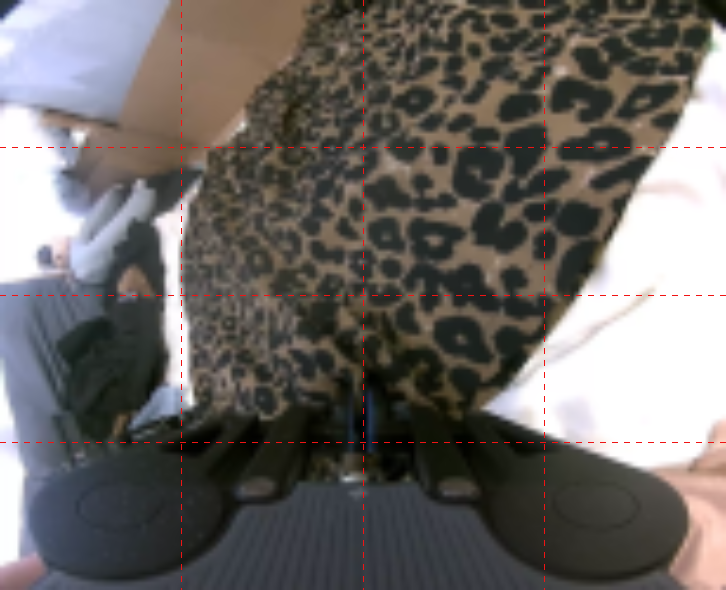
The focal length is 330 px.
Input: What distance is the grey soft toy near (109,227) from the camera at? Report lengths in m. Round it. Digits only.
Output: 0.47
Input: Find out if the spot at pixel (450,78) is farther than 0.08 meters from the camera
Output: yep
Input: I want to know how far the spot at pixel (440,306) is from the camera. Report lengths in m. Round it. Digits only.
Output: 0.15
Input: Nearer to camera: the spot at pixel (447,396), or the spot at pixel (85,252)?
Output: spot at pixel (447,396)
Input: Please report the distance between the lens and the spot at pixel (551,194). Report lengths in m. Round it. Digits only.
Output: 0.11
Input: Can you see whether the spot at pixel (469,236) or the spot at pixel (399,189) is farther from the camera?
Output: spot at pixel (399,189)
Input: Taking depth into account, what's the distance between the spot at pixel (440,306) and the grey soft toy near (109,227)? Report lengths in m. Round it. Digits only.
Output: 0.60
